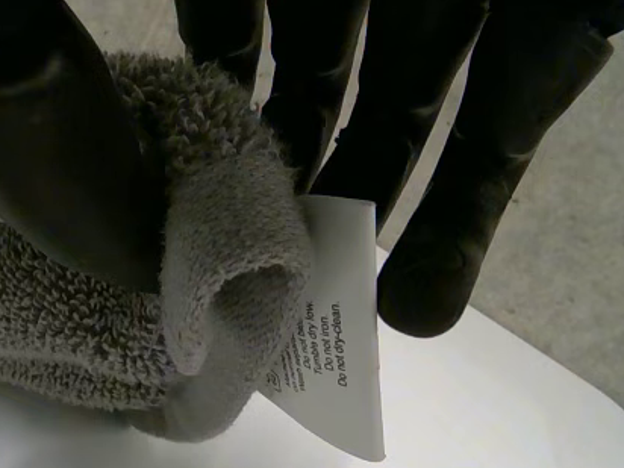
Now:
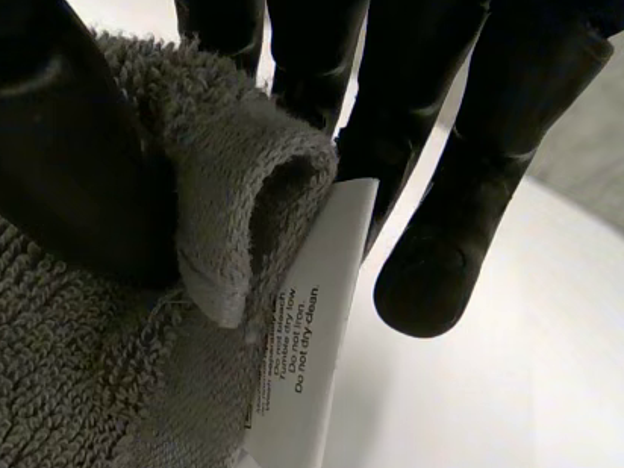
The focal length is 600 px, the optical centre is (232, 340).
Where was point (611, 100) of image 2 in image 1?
[597, 295]
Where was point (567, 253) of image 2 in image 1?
[573, 410]
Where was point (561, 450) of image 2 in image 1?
out of view
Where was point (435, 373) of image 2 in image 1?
out of view
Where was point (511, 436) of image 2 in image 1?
out of view
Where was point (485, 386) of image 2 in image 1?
out of view
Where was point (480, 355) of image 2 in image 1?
out of view
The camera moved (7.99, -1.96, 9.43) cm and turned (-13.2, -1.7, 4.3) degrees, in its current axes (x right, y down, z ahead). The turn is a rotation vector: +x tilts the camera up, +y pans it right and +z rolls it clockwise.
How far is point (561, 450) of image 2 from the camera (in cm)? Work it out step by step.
Match in image 1: out of view, so can't triangulate
Depth: about 23.4 cm
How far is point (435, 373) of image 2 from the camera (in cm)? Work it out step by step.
Match in image 1: out of view, so can't triangulate
Depth: about 23.3 cm
